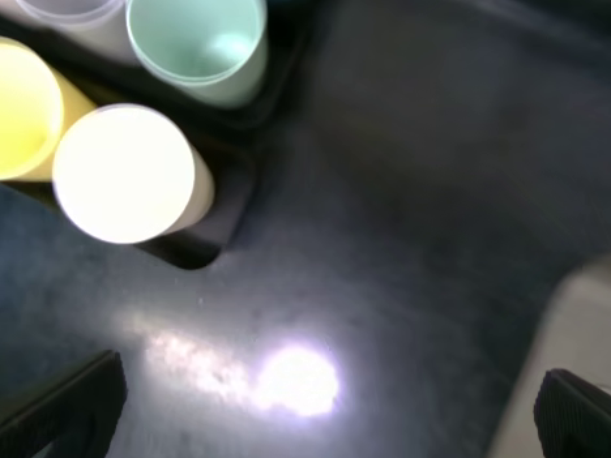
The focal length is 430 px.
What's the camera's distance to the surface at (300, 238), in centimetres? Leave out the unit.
32.6
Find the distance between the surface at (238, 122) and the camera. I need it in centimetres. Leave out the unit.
32.8
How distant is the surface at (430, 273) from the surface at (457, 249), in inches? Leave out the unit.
1.1
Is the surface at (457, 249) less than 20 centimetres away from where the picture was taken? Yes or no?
no
